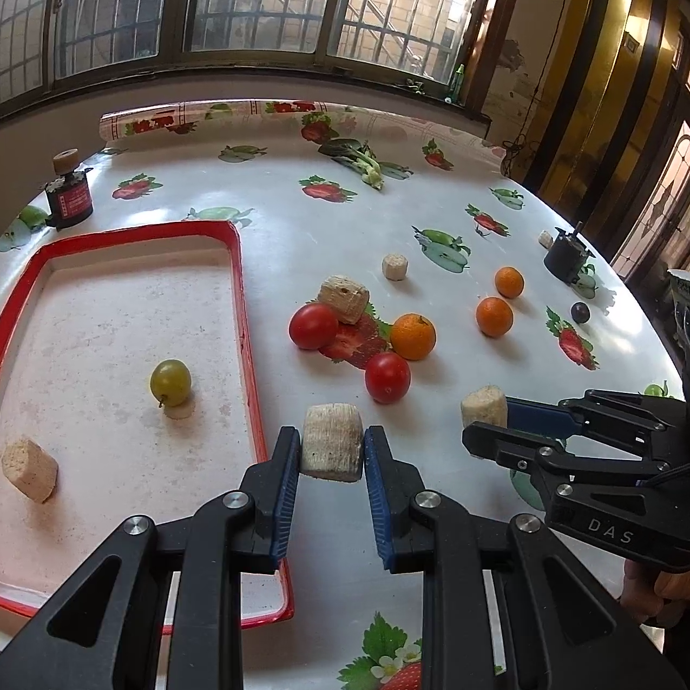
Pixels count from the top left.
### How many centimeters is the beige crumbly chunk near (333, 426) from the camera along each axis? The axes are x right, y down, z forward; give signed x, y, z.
(0.1, 2.7, 11.9)

